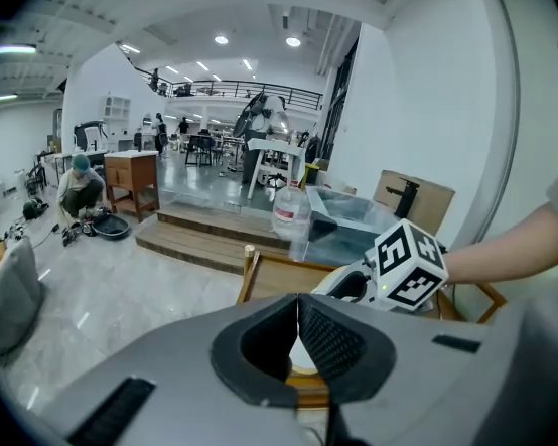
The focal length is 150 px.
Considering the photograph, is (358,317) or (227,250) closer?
(358,317)

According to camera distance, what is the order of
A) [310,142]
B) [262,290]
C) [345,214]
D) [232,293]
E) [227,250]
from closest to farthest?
[262,290] → [345,214] → [232,293] → [227,250] → [310,142]

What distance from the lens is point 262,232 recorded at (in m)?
1.47

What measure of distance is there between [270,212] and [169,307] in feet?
4.12

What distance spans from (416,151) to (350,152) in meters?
1.14

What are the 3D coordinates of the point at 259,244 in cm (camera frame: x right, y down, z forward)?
(-18.9, 20.3, 145.1)

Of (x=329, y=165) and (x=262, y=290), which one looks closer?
(x=262, y=290)

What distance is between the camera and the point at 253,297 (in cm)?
30.2

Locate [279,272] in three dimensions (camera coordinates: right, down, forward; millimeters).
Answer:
(0, 128, 384)

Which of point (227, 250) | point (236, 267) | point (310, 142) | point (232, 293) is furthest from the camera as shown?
point (310, 142)

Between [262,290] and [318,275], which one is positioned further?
[318,275]

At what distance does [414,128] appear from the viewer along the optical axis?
0.58 meters

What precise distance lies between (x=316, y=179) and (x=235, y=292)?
2104 millimetres

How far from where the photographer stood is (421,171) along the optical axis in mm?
547

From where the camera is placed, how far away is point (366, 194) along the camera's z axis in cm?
112.2

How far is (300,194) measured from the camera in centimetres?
134.1

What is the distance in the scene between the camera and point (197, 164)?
11.531ft

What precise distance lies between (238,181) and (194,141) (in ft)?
7.45

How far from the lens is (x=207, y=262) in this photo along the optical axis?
1.17 m

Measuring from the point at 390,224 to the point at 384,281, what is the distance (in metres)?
0.57

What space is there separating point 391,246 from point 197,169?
147.27 inches

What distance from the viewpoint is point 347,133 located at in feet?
5.75

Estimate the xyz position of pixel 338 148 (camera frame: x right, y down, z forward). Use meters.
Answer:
(0.919, -1.165, 2.093)
